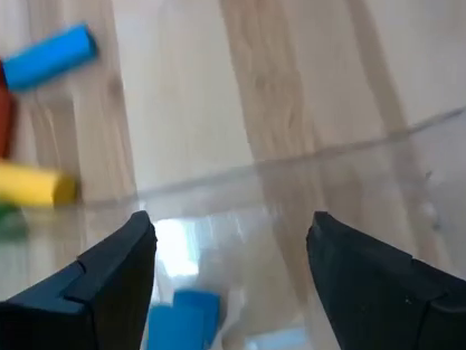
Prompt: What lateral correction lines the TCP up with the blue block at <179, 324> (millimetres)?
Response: Left 20 millimetres

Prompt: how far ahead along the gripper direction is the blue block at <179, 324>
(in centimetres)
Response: Around 5.9 centimetres

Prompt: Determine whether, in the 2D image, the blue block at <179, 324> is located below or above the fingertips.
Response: Below

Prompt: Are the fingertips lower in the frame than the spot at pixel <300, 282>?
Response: No

